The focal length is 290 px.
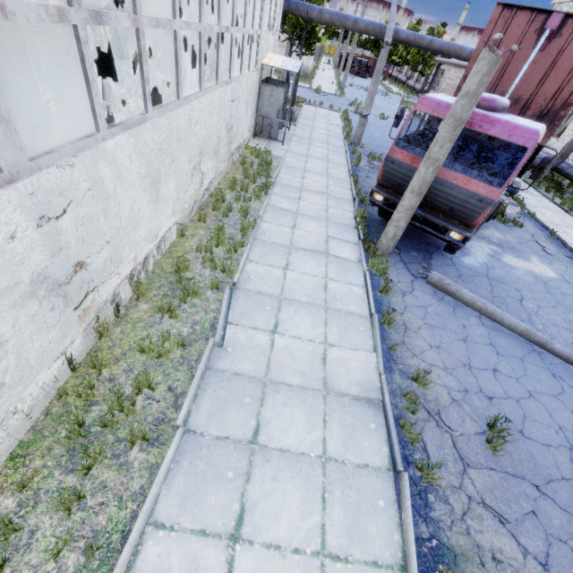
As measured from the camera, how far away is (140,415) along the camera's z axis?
12.9ft

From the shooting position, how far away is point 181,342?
4.77 m

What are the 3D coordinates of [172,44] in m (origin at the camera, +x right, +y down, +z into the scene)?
(-2.05, -4.34, 5.14)

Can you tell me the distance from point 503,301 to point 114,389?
30.2ft

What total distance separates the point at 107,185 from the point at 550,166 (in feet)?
76.7

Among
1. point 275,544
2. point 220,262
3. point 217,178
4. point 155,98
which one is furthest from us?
point 155,98

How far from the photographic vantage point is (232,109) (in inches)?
371

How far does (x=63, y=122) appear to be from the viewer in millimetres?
10656

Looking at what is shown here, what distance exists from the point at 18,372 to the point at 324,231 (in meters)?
7.35

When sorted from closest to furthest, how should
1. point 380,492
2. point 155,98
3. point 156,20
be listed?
point 380,492, point 156,20, point 155,98

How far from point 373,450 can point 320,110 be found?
968 inches

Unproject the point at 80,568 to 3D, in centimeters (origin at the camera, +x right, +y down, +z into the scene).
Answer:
(-204, 278, 283)

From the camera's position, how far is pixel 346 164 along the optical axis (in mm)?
13891

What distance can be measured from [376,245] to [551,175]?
68.1 ft

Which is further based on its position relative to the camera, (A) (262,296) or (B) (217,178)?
(B) (217,178)

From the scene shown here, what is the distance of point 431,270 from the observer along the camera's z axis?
8.22m

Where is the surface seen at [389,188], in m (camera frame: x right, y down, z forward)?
(2.93, -2.78, 8.12)

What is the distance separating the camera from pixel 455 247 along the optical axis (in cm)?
848

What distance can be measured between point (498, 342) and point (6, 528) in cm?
851

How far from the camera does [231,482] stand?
359 centimetres

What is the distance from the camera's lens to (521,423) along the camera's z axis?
5043 mm

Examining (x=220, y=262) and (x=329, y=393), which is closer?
(x=329, y=393)

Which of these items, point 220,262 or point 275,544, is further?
point 220,262
